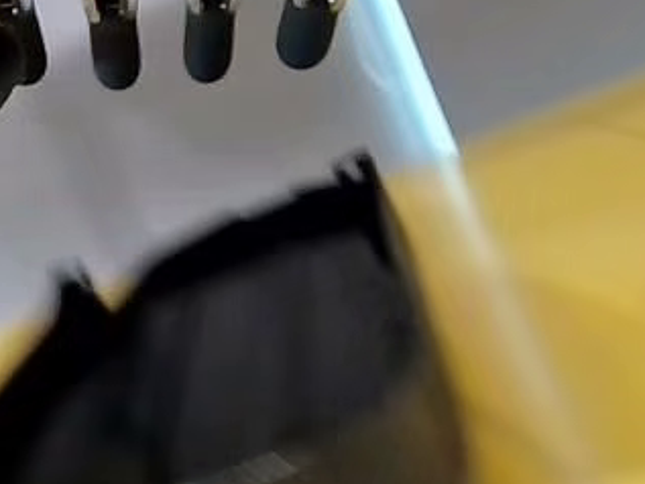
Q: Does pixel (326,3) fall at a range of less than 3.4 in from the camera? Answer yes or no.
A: No.
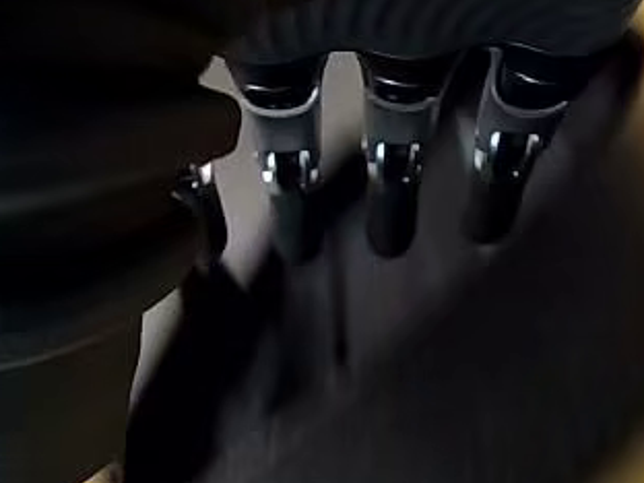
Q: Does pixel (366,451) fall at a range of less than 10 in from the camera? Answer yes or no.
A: Yes.
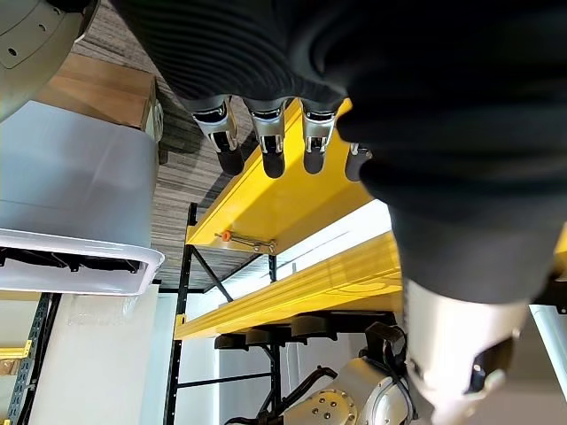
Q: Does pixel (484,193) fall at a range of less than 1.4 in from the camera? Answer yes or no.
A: No.
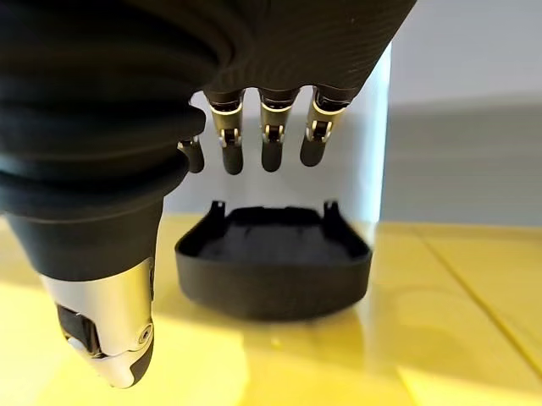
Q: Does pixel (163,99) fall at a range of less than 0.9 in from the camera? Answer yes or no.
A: No.
